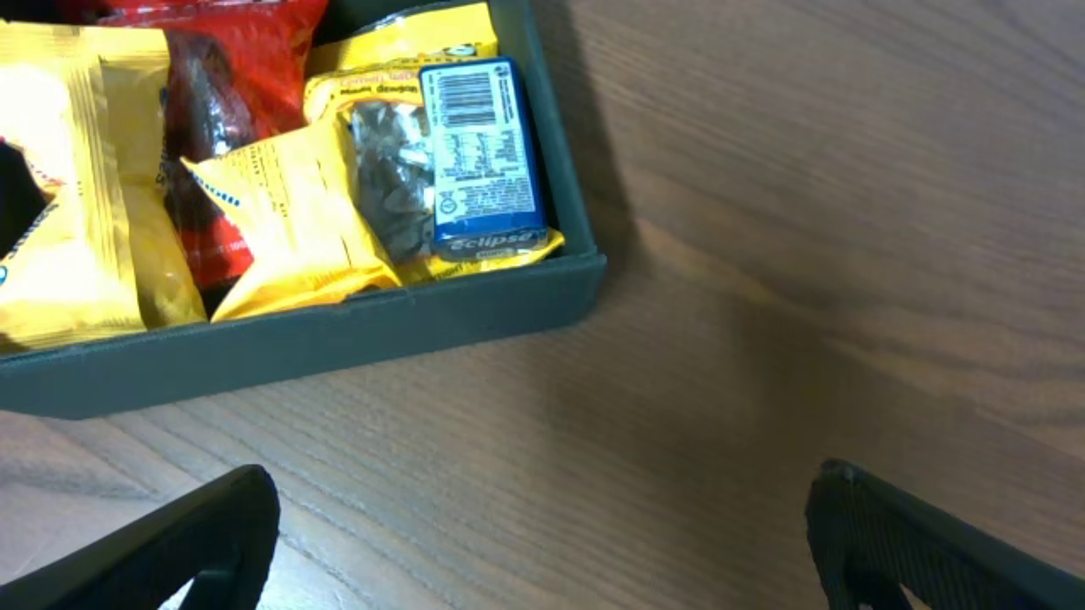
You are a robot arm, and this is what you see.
Operator: Judging by the image, how wide do you think the white barcode packet at pixel [487, 205] is?
Robot: 3.5 cm
Operator: Give an estimate of the distance between the white barcode packet at pixel [487, 205] and the yellow packet at pixel [277, 183].
Robot: 6.8 cm
Operator: Tell me the distance between the camera and the yellow packet at pixel [277, 183].
Robot: 17.7 cm
Operator: Guess how far the white barcode packet at pixel [487, 205] is from the lens.
Robot: 18.9 cm
